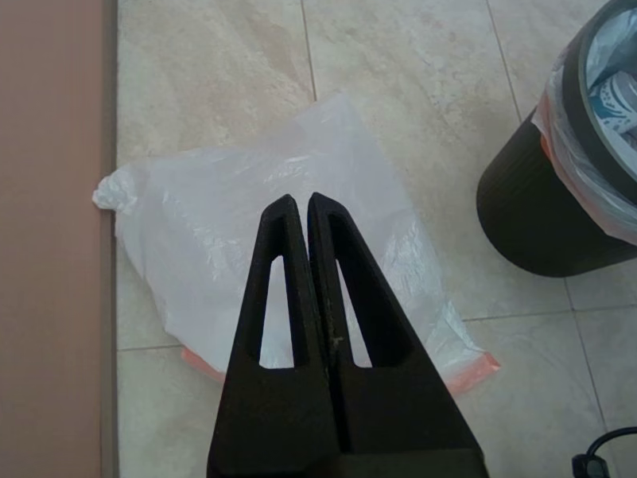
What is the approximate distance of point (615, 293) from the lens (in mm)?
758

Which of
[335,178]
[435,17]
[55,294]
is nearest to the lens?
[55,294]

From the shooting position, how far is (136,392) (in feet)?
2.09

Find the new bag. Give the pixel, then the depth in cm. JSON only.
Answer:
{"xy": [217, 211], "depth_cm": 56.7}

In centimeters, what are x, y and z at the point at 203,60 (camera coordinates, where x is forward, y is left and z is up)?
(80.0, 18.3, 28.1)

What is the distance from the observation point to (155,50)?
2.601 ft

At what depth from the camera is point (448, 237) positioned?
0.76 metres

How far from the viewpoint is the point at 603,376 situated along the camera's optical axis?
2.371 feet

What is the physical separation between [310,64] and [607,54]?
1.363 ft

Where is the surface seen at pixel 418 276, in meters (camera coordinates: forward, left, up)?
(0.665, -0.119, -0.046)

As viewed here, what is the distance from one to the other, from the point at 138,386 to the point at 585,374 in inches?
22.69

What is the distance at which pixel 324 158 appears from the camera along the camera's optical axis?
2.120 ft

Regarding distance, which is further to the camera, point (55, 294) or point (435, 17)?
point (435, 17)

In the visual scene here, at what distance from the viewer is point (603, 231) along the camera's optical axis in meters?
0.52

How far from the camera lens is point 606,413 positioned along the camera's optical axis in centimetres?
70.9

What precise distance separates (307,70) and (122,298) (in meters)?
0.45

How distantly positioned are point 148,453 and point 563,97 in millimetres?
597

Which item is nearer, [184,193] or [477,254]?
[184,193]
